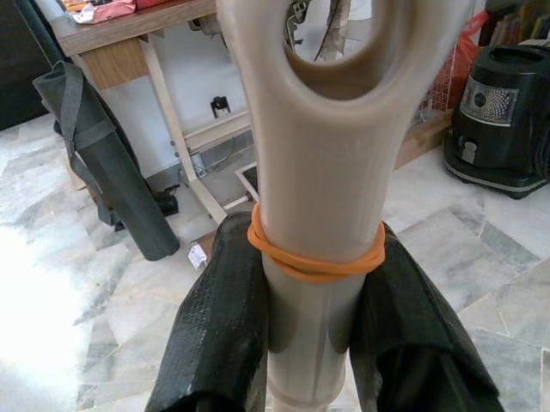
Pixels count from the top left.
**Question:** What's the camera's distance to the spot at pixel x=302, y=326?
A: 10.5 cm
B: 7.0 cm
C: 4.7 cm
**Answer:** B

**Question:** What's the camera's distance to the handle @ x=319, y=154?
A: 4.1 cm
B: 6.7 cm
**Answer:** B

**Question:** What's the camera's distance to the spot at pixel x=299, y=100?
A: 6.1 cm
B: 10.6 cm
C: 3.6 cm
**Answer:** A

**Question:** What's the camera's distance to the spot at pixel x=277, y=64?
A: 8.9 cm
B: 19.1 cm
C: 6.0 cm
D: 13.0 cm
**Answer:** C

